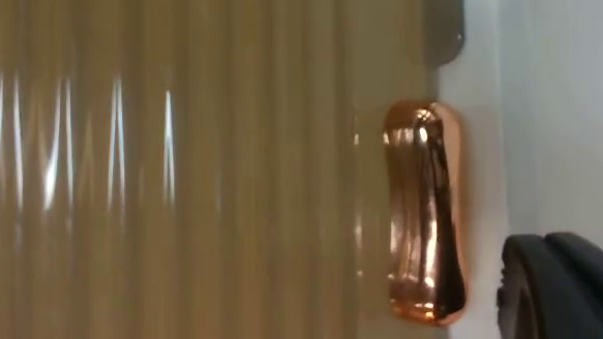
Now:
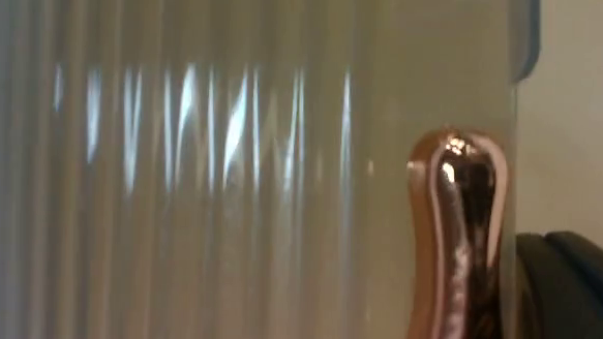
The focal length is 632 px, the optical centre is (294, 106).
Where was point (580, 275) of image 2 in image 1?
on the gripper
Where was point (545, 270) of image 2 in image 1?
on the gripper
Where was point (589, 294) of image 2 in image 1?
on the gripper
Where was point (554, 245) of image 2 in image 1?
on the gripper
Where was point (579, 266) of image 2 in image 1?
on the gripper
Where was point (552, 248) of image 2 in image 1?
on the gripper
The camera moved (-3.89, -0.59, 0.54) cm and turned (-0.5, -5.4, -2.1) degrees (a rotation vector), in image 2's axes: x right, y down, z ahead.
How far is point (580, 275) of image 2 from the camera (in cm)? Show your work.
In image 1: it moves with the camera, so can't triangulate
Depth by eye ≈ 10.1 cm
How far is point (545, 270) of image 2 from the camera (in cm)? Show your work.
In image 1: it moves with the camera, so can't triangulate
Depth by eye ≈ 10.1 cm
